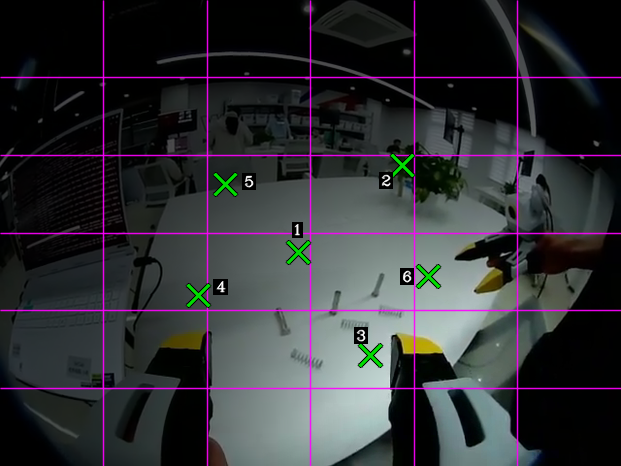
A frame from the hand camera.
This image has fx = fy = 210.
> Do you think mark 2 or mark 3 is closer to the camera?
mark 3
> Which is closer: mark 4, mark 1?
mark 4
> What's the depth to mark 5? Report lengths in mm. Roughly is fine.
1250 mm
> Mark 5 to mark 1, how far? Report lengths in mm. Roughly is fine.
951 mm
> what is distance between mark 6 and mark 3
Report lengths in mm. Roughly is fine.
312 mm
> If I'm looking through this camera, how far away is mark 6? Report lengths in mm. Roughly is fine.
488 mm
